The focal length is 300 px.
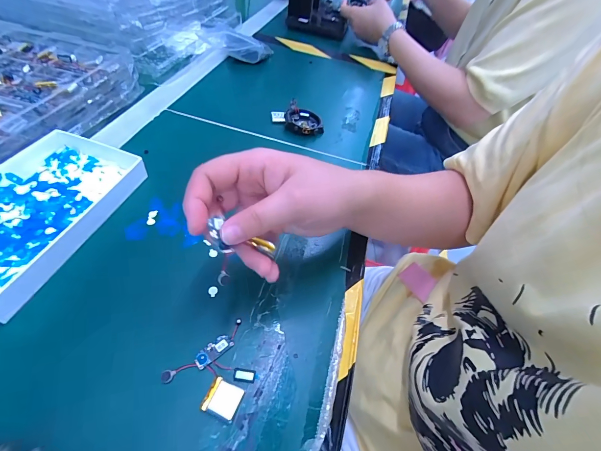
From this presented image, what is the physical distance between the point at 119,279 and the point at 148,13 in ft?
1.42

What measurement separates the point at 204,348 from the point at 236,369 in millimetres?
30

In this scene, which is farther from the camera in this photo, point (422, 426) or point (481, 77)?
point (481, 77)

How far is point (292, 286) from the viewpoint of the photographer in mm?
266

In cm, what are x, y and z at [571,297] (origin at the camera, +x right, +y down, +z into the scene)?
(15.1, 4.0, 16.4)

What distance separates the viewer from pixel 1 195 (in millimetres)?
273

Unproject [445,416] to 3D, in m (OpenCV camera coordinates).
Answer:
(0.098, 0.129, 0.200)

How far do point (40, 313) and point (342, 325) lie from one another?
0.761 ft

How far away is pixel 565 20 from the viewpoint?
1.311 ft

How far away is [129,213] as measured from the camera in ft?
0.95

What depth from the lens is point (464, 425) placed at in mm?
184

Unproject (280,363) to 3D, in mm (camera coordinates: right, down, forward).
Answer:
(-15, 103, 222)

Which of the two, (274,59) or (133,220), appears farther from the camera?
(274,59)

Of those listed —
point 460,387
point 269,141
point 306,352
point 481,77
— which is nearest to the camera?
point 460,387

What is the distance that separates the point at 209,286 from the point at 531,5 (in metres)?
0.58

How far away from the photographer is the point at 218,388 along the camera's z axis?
7.98 inches

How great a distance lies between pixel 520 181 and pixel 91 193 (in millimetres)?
395

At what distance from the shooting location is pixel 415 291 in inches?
14.63

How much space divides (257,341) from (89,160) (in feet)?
0.86

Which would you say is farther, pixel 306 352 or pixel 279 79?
pixel 279 79

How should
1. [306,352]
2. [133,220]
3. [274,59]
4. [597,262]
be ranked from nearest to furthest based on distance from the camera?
[597,262] → [306,352] → [133,220] → [274,59]

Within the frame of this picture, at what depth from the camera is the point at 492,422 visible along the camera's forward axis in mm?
163

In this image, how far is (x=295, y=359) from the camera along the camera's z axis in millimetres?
225
